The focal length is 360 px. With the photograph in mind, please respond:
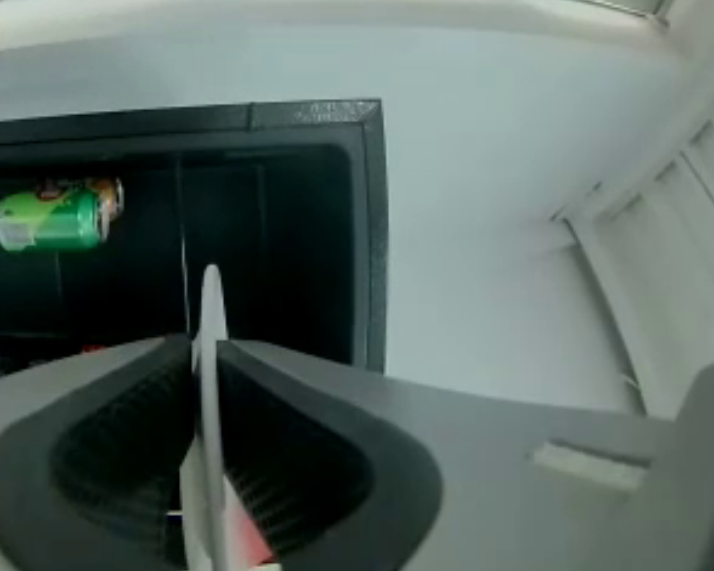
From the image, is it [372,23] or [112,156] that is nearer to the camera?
[112,156]

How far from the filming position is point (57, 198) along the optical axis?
0.876 feet

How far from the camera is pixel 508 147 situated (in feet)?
3.862

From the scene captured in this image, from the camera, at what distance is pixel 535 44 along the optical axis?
777 mm

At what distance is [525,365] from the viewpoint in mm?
1704

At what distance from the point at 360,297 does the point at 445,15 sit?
26.96 inches

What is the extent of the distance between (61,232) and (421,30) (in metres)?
0.713

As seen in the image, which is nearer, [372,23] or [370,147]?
[370,147]

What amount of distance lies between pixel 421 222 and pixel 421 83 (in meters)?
0.770

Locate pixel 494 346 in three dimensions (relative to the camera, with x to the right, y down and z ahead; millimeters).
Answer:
(574, 263, 1681)

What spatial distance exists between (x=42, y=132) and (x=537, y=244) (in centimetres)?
210.7

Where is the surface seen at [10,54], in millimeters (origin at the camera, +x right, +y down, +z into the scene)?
(-554, -360, 335)

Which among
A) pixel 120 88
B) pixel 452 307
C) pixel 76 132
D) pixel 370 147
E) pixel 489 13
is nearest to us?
pixel 76 132

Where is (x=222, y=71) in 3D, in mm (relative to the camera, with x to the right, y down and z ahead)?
(-225, -386, 560)

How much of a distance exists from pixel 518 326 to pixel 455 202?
2.196ft

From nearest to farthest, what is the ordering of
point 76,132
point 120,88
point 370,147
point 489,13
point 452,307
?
point 76,132 < point 370,147 < point 120,88 < point 489,13 < point 452,307

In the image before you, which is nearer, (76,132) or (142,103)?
(76,132)

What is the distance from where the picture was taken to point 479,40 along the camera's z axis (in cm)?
70.8

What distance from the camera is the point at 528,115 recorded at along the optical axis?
3.417 ft

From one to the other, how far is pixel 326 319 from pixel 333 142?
0.175 metres

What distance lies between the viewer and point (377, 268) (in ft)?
1.071

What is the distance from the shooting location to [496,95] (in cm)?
90.9

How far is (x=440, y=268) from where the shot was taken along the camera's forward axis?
1705 mm
